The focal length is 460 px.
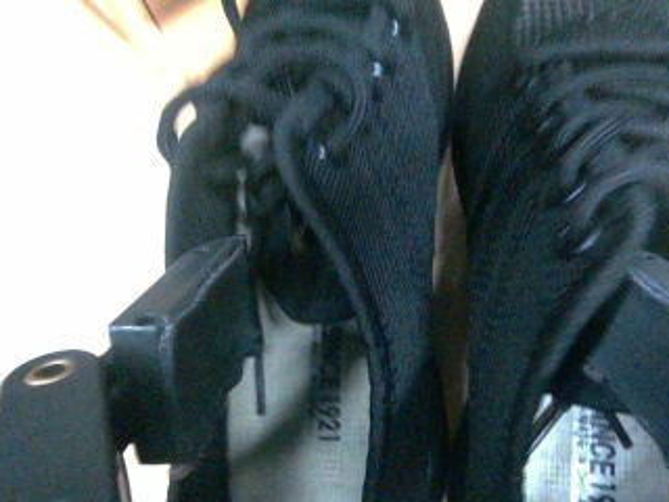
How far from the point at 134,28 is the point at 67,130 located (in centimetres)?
6.7

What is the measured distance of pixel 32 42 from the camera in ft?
0.917

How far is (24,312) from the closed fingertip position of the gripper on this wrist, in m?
0.218

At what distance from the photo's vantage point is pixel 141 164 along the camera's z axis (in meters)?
0.242

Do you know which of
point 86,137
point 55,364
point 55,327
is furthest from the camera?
point 86,137

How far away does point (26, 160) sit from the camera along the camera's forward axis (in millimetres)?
261

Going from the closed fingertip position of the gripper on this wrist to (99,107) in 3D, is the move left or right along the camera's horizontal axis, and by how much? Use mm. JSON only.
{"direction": "left", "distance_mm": 147}

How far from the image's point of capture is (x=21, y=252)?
0.815 feet

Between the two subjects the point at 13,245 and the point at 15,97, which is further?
the point at 15,97

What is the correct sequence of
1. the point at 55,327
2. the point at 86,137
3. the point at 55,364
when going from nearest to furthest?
1. the point at 55,364
2. the point at 55,327
3. the point at 86,137

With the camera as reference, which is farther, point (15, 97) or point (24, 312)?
point (15, 97)

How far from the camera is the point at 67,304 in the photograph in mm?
235

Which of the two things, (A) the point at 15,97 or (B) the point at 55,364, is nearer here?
(B) the point at 55,364

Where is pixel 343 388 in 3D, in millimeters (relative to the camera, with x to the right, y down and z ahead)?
(4, 48, 159)

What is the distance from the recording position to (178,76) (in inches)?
9.66

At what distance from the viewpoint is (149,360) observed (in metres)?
0.073

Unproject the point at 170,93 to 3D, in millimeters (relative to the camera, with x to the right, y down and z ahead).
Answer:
(-85, -83, 245)

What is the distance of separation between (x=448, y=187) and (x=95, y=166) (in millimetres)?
184

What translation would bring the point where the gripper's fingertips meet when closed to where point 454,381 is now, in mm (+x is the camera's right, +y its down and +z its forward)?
(30, 46, 70)

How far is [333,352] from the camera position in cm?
16.1

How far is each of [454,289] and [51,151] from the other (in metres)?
0.226

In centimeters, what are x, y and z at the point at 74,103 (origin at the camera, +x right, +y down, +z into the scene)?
(-14.3, -8.1, 26.2)

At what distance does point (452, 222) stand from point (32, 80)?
25.1 centimetres

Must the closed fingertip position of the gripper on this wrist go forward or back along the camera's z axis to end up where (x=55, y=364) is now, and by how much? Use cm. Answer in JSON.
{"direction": "back", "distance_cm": 4.0}

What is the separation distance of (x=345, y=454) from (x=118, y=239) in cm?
15.7

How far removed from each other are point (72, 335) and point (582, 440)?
0.227 m

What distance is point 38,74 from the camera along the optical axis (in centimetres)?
27.3
